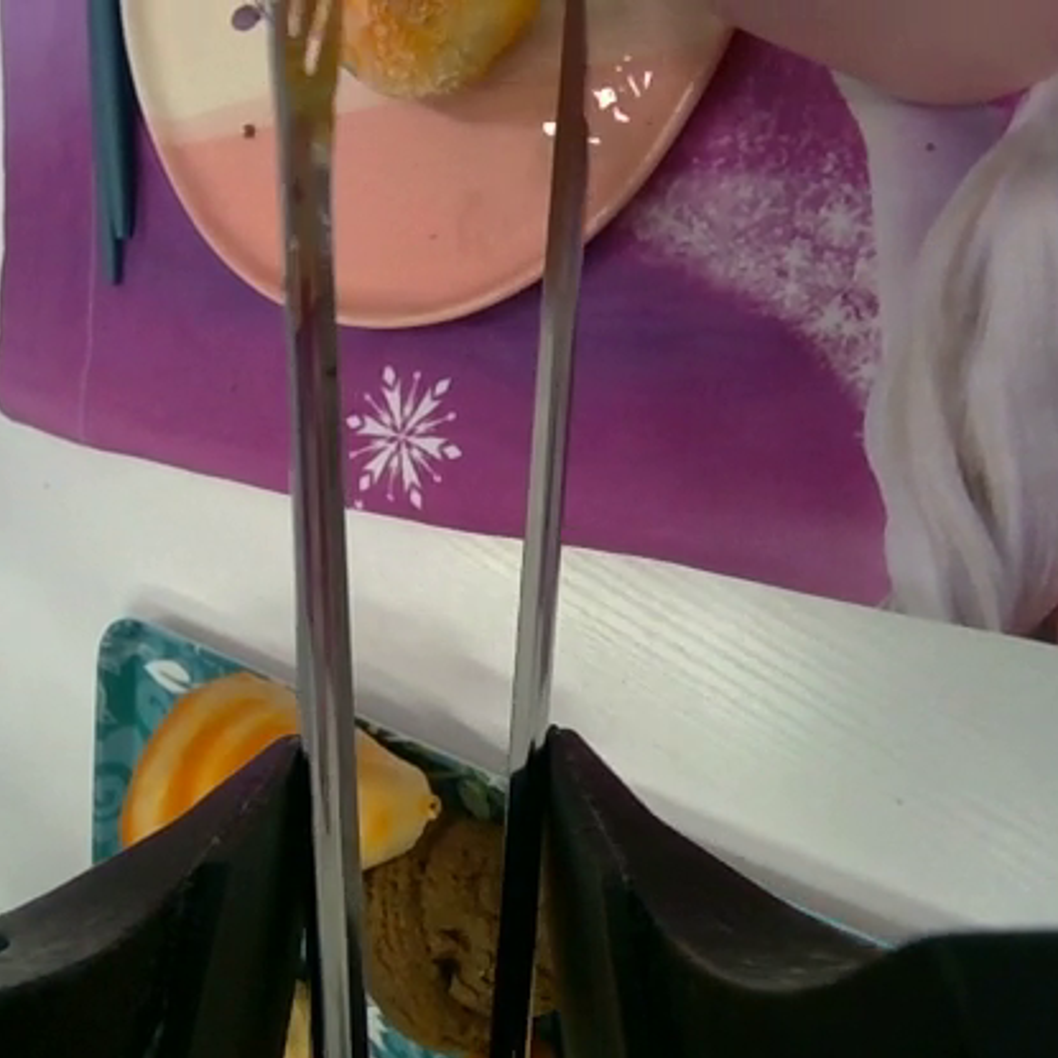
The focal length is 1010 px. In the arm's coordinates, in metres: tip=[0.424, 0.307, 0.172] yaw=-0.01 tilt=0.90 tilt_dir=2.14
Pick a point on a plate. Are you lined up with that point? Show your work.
Plate: at (437, 215)
Spot straight below the gripper: (744, 622)
Error right in the picture ≈ -0.084 m
Error up in the picture ≈ 0.108 m
Picture right, in the arm's axes = (cos(yaw), sin(yaw)) = (cos(-0.01), sin(-0.01)) = (1.000, -0.010)
Picture up, in the arm's axes = (-sin(yaw), cos(yaw)) = (0.010, 1.000)
Move = error right * picture right + error up * picture up = -0.084 * (1.000, -0.010) + 0.108 * (0.010, 1.000) = (-0.083, 0.109) m
Goal = tip + move = (0.424, 0.307) + (-0.083, 0.109) = (0.341, 0.416) m
Length of the move = sqrt((-0.083)^2 + 0.109^2) = 0.137 m
Lined up (within 0.02 m)? 0.137 >= 0.02, so no
